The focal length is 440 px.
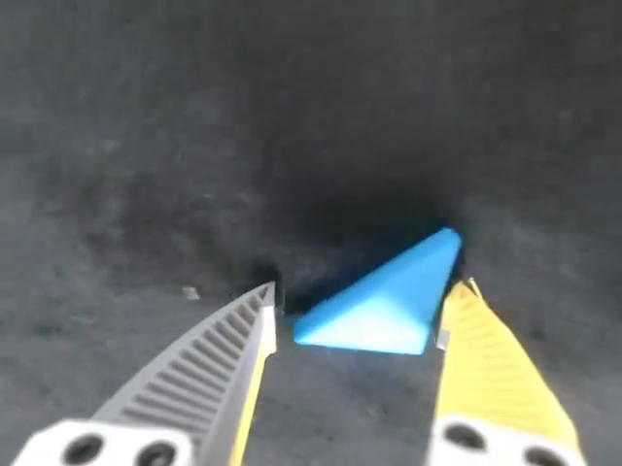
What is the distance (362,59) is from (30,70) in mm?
69

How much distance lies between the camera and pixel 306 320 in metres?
0.117

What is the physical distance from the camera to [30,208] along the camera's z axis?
10.5cm

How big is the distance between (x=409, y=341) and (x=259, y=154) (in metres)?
0.061

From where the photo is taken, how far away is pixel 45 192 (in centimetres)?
10.3

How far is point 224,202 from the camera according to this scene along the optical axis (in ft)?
0.345

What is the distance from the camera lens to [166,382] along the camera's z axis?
0.088 m

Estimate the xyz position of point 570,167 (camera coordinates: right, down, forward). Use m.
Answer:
(0.063, -0.014, 0.103)

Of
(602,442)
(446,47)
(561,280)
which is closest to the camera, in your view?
(446,47)

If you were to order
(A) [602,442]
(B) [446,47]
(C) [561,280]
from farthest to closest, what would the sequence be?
(A) [602,442]
(C) [561,280]
(B) [446,47]

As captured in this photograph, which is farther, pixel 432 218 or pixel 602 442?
pixel 602 442

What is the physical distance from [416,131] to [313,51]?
2.8cm

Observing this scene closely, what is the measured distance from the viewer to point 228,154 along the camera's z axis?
10.0 centimetres

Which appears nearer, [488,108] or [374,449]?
[488,108]

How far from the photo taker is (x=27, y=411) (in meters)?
0.131

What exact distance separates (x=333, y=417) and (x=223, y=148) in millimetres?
88

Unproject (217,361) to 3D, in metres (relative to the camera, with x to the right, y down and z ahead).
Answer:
(-0.018, 0.028, 0.094)

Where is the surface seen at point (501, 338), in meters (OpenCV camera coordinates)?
(0.045, 0.025, 0.099)

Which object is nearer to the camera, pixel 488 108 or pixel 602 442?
pixel 488 108

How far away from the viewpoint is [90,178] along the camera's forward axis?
102mm

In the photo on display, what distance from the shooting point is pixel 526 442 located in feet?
0.230

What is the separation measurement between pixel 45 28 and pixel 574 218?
0.126m

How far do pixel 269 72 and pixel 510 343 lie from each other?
78 millimetres
